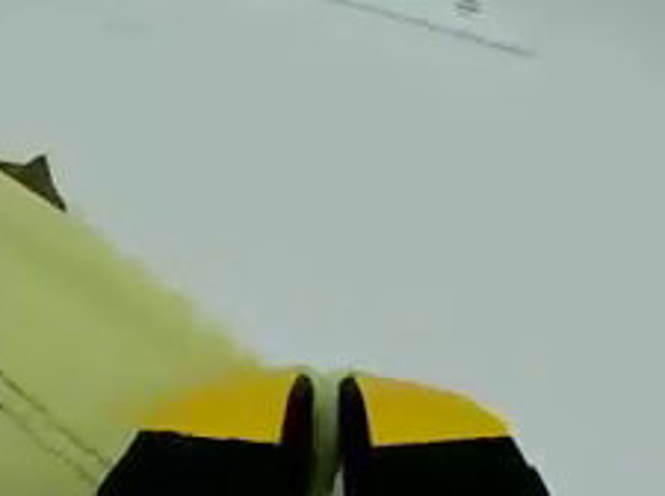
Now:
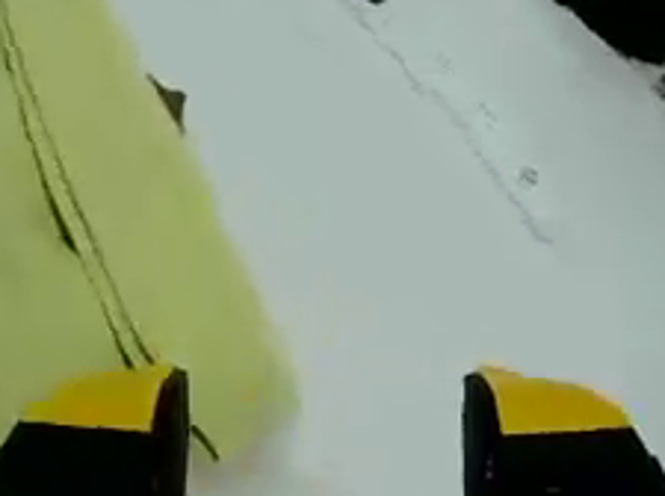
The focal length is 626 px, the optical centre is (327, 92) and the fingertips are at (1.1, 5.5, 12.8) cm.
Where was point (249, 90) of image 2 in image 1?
[124, 111]
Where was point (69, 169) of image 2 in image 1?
out of view
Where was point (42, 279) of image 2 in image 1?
out of view
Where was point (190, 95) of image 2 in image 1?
[52, 159]
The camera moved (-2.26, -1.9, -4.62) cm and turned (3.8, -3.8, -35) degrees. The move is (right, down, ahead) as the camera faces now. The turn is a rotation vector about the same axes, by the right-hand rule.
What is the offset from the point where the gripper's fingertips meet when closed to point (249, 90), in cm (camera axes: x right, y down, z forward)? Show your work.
Same point in image 1: (124, 111)
Lens distortion: too large to triangulate
Depth: about 27.0 cm
Right of the camera = (x - centre x) * depth / focal length = (249 - 327) * 27.0 / 626 = -3.4 cm
Down from the camera = (y - centre y) * depth / focal length = (90 - 92) * 27.0 / 626 = -0.1 cm
From the fingertips = (right, down, depth) - fingertips = (-3.4, -0.1, 27.0) - (1.1, 5.5, 12.8) = (-4.5, -5.6, 14.2) cm
Between the fingers? no
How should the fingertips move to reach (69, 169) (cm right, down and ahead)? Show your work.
Same point in image 1: out of view, so can't triangulate
Depth: about 18.0 cm
Right of the camera: about -7.9 cm
Down from the camera: about 2.4 cm
From the fingertips = (right, down, depth) - fingertips = (-7.9, 2.4, 18.0) - (1.1, 5.5, 12.8) = (-9.0, -3.1, 5.2) cm
Between the fingers? no
